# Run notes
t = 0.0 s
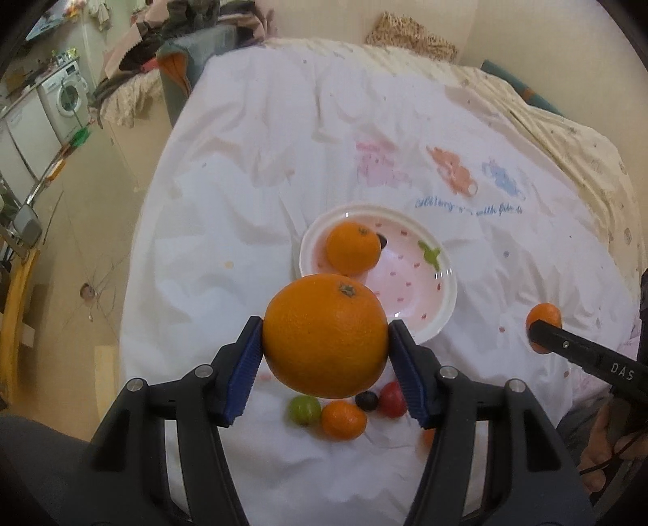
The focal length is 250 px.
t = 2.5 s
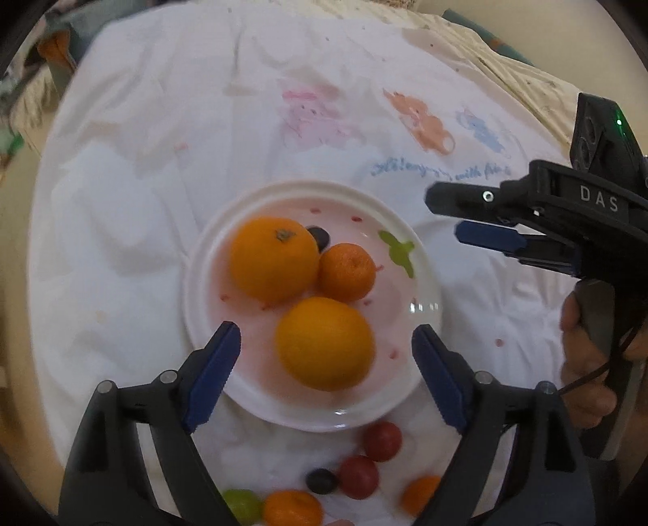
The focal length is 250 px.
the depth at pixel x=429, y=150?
29.8cm
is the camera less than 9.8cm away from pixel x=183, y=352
Nope
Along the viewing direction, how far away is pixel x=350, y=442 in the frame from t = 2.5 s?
15.1cm
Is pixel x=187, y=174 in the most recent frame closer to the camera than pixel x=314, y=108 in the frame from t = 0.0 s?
Yep
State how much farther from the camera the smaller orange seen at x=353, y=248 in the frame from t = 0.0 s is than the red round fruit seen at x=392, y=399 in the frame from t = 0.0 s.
6.0cm
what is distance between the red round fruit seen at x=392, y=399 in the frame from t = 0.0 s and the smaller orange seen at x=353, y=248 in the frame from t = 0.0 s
16.3cm
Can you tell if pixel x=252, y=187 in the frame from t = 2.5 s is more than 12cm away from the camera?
Yep
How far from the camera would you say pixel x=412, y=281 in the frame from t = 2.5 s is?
20.9cm
